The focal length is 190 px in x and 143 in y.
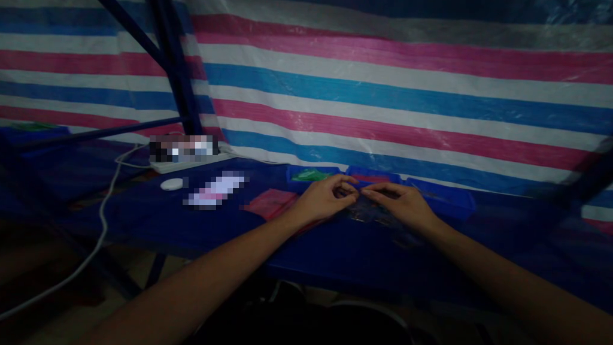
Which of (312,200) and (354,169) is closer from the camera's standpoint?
(312,200)

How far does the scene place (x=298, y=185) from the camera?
19.39 inches

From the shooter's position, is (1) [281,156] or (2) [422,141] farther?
(1) [281,156]

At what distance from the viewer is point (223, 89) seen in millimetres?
600

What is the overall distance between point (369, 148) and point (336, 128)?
0.135 meters

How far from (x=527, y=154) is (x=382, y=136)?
38.3 cm

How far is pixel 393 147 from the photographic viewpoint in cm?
58.4

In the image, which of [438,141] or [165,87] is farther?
[165,87]

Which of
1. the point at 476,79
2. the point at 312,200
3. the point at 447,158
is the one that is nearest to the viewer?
the point at 312,200

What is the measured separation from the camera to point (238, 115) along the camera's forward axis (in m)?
0.635

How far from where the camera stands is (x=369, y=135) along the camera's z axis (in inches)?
22.66

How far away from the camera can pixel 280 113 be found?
21.95 inches

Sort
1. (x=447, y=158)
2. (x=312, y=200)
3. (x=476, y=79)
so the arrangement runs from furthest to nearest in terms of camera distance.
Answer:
(x=447, y=158)
(x=476, y=79)
(x=312, y=200)

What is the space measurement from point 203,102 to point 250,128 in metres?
0.168

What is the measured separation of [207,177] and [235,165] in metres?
0.116

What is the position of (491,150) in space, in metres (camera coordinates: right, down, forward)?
(0.519, -0.080, 0.509)

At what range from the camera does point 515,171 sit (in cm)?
51.5

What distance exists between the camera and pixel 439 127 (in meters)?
0.519

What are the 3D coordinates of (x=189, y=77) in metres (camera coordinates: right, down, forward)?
(-0.336, -0.363, 0.554)

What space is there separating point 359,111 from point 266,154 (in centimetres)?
36.6

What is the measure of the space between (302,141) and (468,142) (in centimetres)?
47.9

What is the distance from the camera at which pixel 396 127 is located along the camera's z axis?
54.5 cm

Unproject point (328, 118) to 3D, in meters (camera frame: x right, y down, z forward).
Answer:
(0.064, -0.211, 0.562)
